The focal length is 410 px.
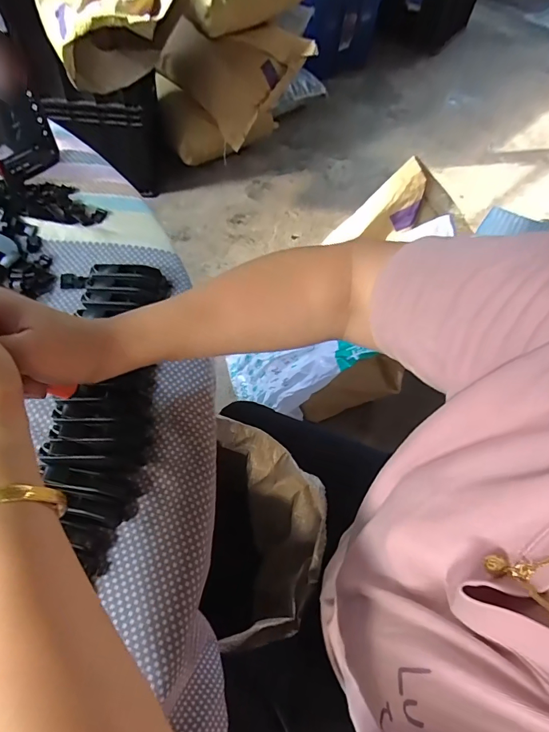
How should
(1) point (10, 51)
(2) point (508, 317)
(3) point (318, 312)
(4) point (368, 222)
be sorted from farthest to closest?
(4) point (368, 222), (1) point (10, 51), (3) point (318, 312), (2) point (508, 317)

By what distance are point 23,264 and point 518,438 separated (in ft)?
1.443

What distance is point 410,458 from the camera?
0.948 feet

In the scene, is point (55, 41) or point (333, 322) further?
point (55, 41)

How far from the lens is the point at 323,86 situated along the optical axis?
2.556 metres

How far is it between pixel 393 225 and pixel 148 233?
827 millimetres

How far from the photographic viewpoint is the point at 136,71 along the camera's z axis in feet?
4.777

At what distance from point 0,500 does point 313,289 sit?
239mm

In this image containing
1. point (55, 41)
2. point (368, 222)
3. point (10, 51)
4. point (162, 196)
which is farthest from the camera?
point (162, 196)

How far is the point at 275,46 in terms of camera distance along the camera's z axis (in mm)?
1962

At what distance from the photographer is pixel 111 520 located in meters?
0.274

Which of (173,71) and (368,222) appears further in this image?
(173,71)

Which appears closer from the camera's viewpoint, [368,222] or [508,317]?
[508,317]

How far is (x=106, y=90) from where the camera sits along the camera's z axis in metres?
1.507

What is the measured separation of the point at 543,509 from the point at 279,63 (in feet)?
7.302

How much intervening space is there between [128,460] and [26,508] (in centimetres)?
11.7

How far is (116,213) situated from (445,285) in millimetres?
371

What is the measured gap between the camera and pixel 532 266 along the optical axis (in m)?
0.234

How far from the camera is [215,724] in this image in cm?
26.8

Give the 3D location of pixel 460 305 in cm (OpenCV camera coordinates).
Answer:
(11.0, -3.0, 26.2)

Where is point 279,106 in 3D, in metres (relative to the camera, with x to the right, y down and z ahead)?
(0.011, -1.194, 2.260)

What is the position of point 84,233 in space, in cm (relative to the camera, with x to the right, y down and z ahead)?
(-20.2, -12.9, 45.2)

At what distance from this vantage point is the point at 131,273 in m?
0.407
